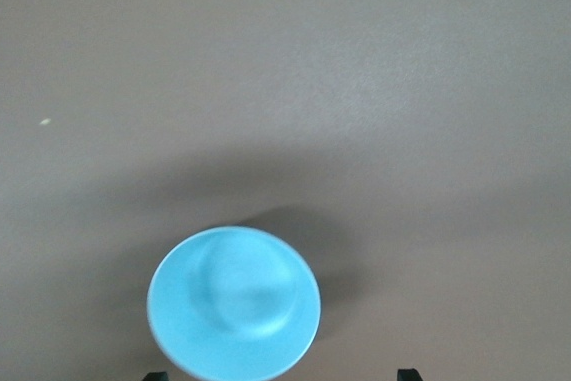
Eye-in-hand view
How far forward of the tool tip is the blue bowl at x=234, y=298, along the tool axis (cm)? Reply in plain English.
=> That'd be 15.5 centimetres.
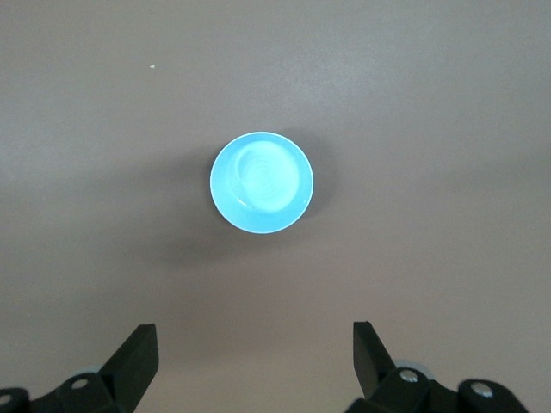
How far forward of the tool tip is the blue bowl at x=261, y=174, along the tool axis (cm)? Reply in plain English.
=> That'd be 27.2 centimetres.
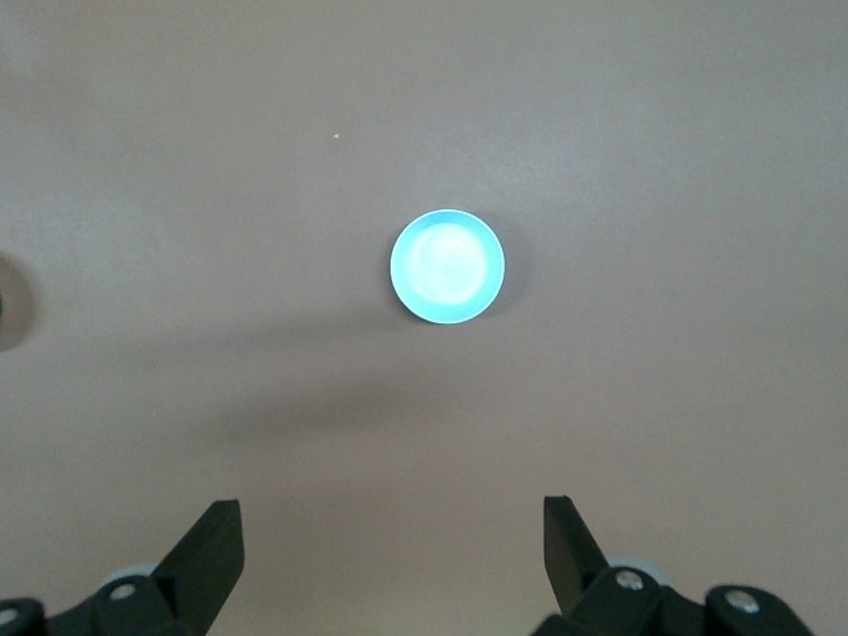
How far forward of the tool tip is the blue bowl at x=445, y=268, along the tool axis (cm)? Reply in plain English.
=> That'd be 42.3 centimetres.
